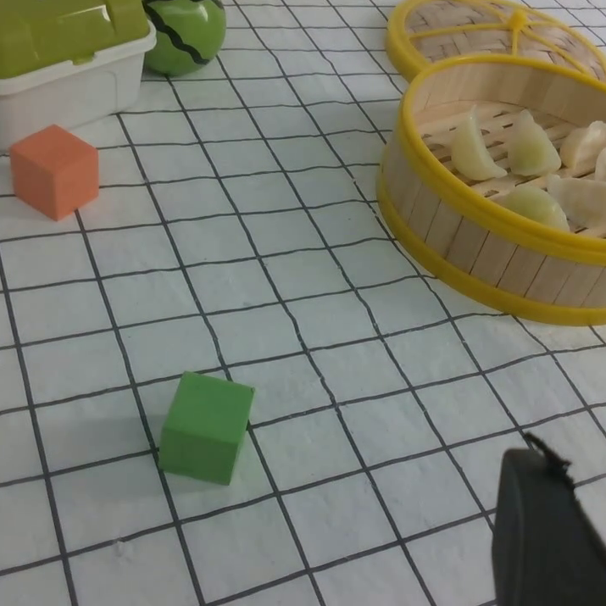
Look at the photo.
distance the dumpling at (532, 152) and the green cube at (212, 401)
31.6 cm.
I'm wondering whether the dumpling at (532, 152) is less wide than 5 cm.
Yes.
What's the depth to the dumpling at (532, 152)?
54.5 cm.
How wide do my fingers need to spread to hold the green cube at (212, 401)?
3.6 cm.
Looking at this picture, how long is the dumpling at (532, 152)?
4.3 cm.
